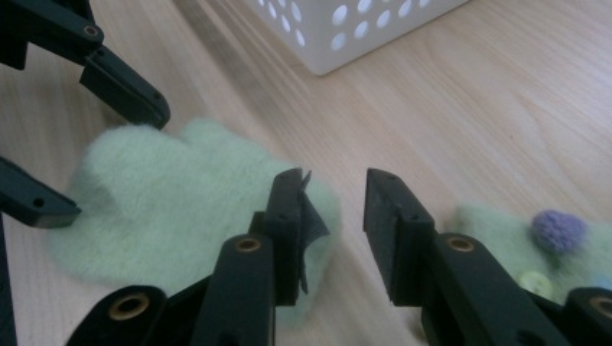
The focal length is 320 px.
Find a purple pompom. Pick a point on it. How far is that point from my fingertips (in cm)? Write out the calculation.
Where the fingertips would meet: pixel (330, 191), depth: about 11.2 cm
Purple pompom: pixel (557, 229), depth: about 11.3 cm
Forward = object depth - fingertip depth = 11.3 - 11.2 = 0.1 cm
Right of the fingertips: about 8.2 cm
Down from the fingertips: about 1.4 cm
Distance = sqrt(forward^2 + right^2 + down^2) = sqrt(0.1^2 + 8.2^2 + 1.4^2) = 8.3 cm
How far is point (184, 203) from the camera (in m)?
0.13
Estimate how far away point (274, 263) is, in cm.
7.1
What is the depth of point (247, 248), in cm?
6.5
